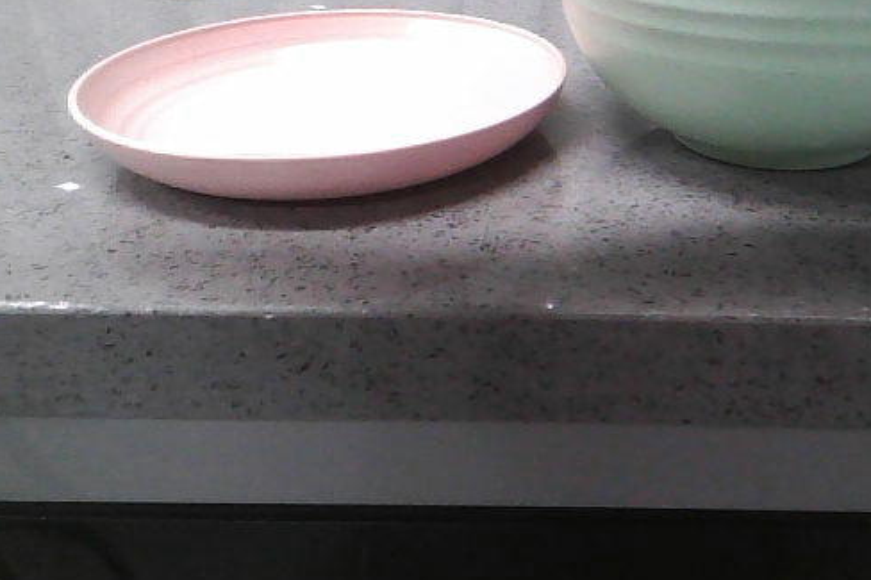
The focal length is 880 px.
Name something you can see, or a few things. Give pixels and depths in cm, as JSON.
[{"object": "pink plate", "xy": [200, 107], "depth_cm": 40.0}]
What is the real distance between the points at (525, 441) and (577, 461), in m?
0.019
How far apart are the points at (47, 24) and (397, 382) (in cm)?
80.1
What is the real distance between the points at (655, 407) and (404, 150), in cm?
11.5
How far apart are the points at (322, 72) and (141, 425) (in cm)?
20.6
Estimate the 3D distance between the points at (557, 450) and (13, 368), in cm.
16.9
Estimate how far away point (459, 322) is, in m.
0.253
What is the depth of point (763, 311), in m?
0.251
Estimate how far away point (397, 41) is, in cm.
45.8
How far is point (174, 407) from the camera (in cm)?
26.7
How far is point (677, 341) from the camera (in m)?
0.252
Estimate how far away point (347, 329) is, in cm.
25.3
